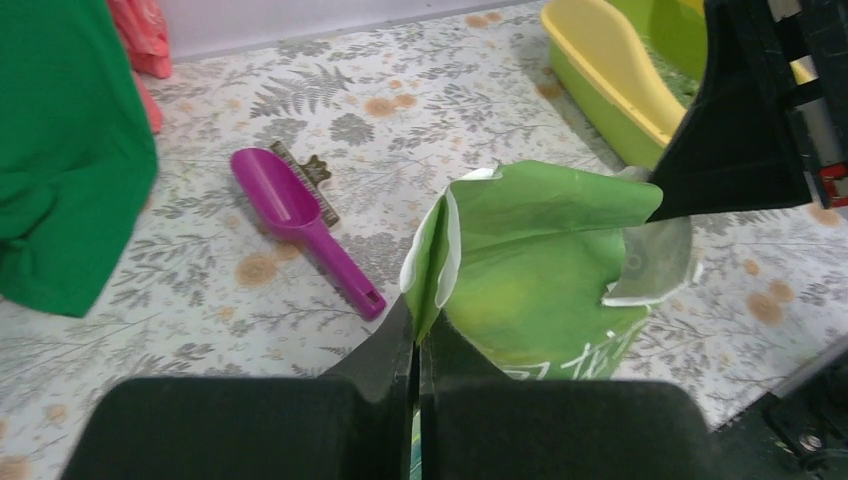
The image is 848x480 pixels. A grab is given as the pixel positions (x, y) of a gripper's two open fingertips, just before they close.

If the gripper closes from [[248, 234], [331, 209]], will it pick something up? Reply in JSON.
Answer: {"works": true}

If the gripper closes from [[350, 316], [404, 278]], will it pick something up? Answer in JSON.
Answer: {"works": false, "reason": "off_balance"}

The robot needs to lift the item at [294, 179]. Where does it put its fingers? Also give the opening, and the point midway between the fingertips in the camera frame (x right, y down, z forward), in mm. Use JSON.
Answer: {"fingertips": [[263, 248], [333, 213]], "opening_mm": 83, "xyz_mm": [-133, -15, 453]}

